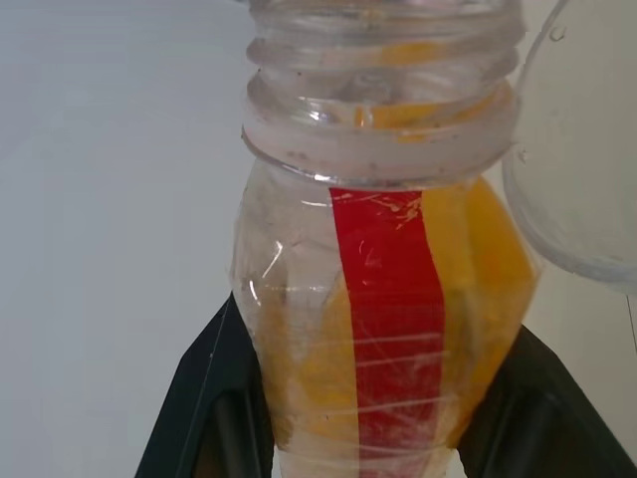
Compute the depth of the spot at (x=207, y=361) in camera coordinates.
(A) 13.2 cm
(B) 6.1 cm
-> B
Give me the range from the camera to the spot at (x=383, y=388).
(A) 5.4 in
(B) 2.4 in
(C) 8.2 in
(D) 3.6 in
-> B
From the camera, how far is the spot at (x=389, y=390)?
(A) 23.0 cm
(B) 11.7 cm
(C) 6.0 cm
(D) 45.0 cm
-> C
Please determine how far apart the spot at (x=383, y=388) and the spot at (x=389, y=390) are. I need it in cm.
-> 0.1 cm.
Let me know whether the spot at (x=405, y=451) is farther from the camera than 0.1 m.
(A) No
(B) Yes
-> A
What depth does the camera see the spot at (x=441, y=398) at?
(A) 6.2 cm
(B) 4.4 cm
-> A
